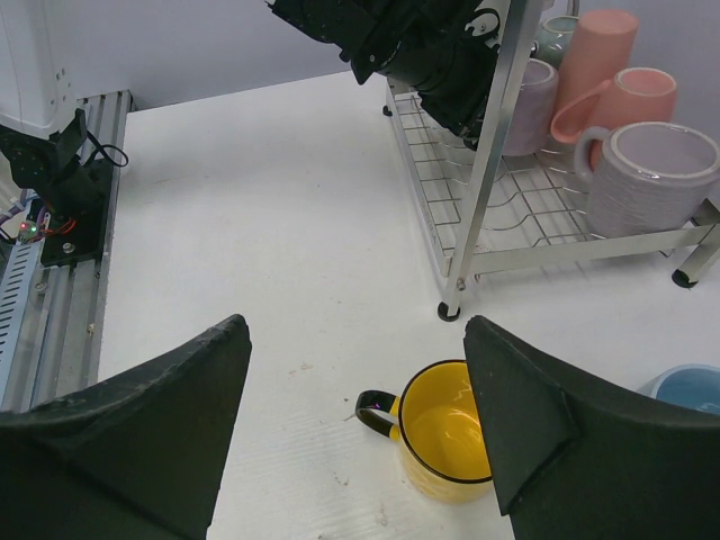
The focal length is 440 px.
Depth-wise, the yellow mug located at (450, 444) or the point at (9, 371): which comes first? Answer: Going with the yellow mug located at (450, 444).
camera to the ribbed lilac-grey mug located at (653, 173) distance pls
Answer in millimetres. Answer: About 378 millimetres.
How far into the scene is the point at (534, 289), counting from the camera? Answer in millimetres. Answer: The point at (534, 289) sits about 473 millimetres away.
What's the depth to the point at (64, 441)? Answer in millimetres. Answer: About 57 millimetres.
Which has the lower depth value, the point at (698, 317) or the point at (518, 141)? Answer: The nearer one is the point at (698, 317).
How far off is the point at (25, 152) from whoever took this picture? Answer in millimetres. Answer: Looks like 478 millimetres.
Need depth of the point at (122, 300) from the camera. Answer in millimetres. Answer: Roughly 490 millimetres from the viewpoint.
